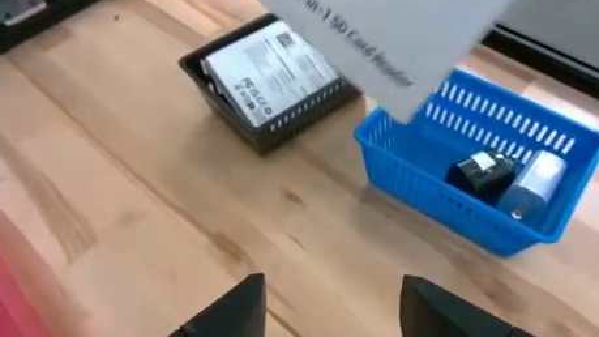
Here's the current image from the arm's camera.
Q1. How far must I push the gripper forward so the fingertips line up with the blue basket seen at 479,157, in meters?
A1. 0.23

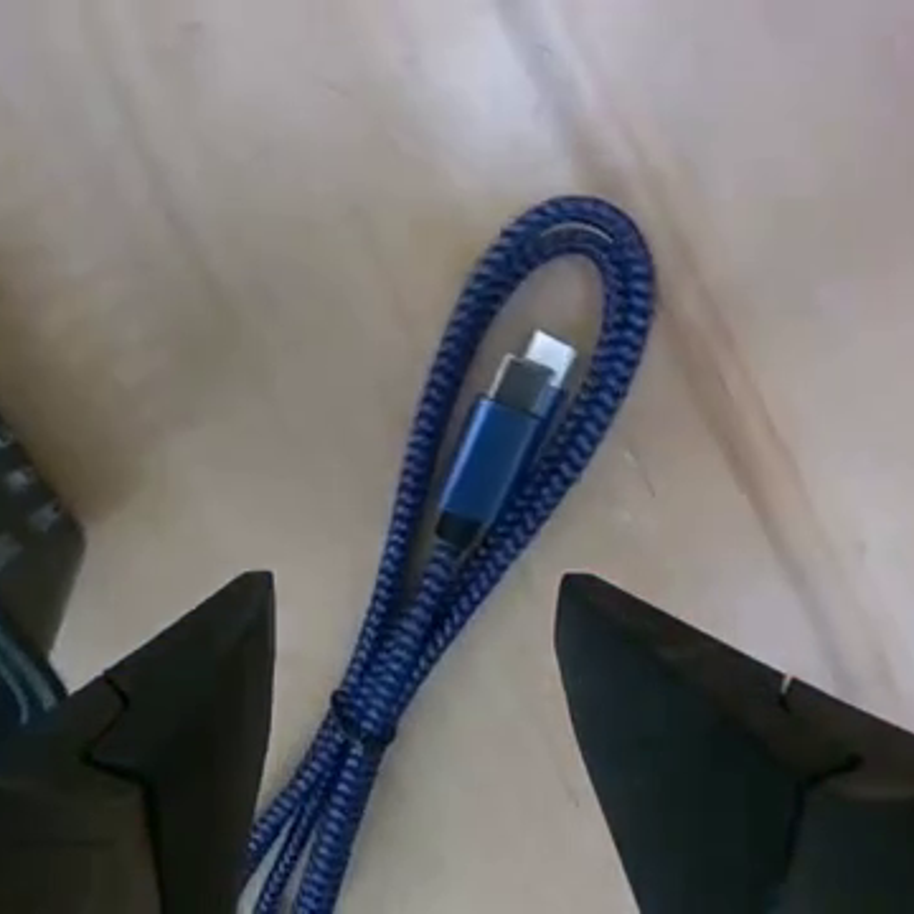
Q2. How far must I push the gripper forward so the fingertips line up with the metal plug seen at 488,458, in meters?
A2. 0.02

